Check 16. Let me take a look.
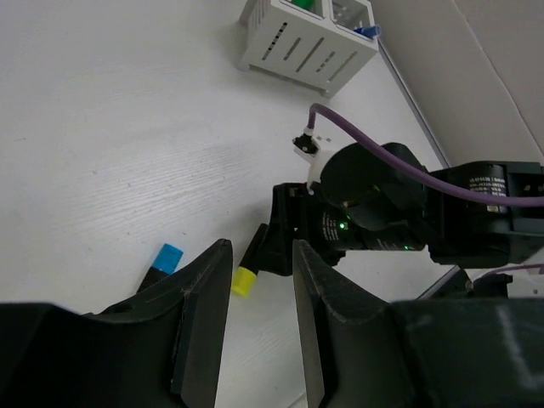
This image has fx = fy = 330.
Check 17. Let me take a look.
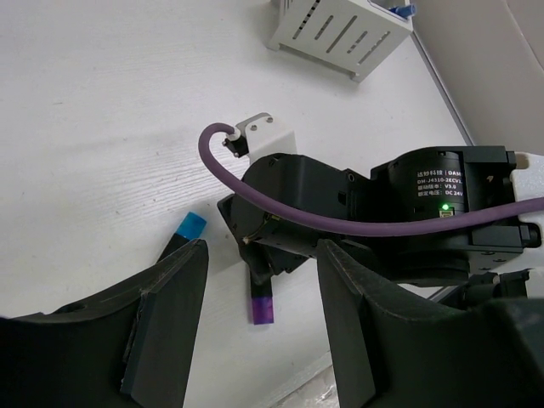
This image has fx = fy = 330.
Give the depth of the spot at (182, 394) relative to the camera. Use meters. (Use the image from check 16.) 0.076 meters from the camera.
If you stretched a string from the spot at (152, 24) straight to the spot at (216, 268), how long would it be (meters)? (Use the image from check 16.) About 0.514 meters apart.
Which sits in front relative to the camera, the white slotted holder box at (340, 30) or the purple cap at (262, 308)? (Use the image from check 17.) Should be the purple cap.
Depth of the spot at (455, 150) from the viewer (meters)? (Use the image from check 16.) Around 0.755 meters.
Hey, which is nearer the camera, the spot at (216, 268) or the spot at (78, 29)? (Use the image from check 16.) The spot at (216, 268).
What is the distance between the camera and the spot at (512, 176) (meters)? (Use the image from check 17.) Maybe 0.189 meters.
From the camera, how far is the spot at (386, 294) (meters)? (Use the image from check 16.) Its depth is about 0.540 meters.
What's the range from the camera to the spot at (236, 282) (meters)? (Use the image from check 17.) The spot at (236, 282) sits about 0.411 meters away.
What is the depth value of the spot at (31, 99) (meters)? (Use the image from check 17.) It's 0.375 meters away.
